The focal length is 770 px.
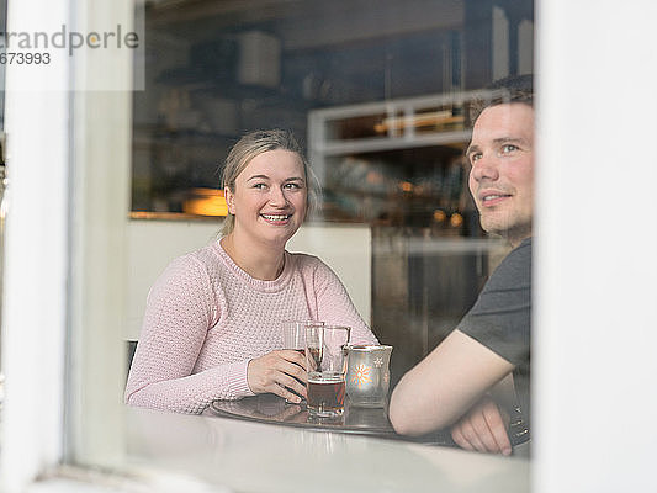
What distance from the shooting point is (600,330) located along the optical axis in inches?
19.0

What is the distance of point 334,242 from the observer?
102 inches

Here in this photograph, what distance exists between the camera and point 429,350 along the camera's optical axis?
127 centimetres

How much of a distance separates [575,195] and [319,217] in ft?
6.54

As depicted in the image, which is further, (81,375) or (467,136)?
(467,136)

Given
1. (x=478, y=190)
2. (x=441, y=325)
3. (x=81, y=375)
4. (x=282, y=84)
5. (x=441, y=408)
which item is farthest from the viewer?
(x=282, y=84)

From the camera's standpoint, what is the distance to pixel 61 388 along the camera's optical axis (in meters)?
0.77

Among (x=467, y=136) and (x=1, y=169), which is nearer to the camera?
(x=1, y=169)

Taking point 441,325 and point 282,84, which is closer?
point 441,325

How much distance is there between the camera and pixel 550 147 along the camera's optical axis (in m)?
0.49

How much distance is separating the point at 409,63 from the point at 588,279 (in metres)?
4.48

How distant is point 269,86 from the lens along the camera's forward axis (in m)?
5.09

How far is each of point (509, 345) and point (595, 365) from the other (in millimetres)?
409

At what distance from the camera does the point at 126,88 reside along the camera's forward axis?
0.84 meters

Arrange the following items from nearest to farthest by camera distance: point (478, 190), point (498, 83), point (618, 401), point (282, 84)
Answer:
point (618, 401) → point (478, 190) → point (498, 83) → point (282, 84)

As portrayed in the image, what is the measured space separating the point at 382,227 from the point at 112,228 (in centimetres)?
351

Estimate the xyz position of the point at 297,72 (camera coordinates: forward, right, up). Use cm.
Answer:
(520, -21, 118)

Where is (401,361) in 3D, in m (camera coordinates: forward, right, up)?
(1.36, 0.13, -0.20)

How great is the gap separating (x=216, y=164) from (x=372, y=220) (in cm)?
291

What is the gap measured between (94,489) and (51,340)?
0.50 ft

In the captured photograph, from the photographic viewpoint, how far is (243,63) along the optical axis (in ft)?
16.5

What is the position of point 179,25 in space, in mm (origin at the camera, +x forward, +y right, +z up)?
(4661, -902, 1339)

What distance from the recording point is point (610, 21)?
1.58ft
